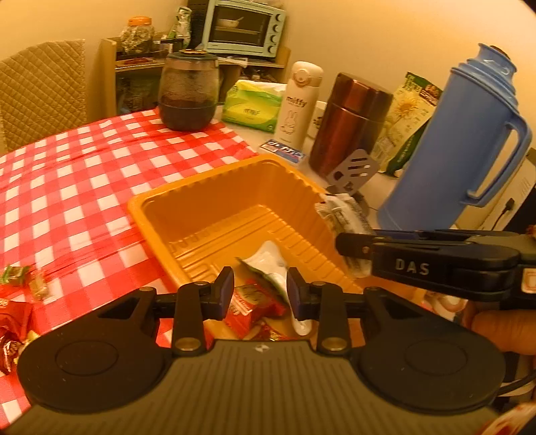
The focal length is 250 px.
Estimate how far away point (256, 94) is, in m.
0.531
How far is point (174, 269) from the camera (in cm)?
18.4
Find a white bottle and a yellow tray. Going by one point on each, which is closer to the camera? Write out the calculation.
White bottle: pixel (300, 97), depth ~ 43.2 cm
Yellow tray: pixel (198, 222), depth ~ 29.4 cm
Compare the depths: 29.4 < 43.2
Closer: yellow tray
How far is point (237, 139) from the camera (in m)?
0.491
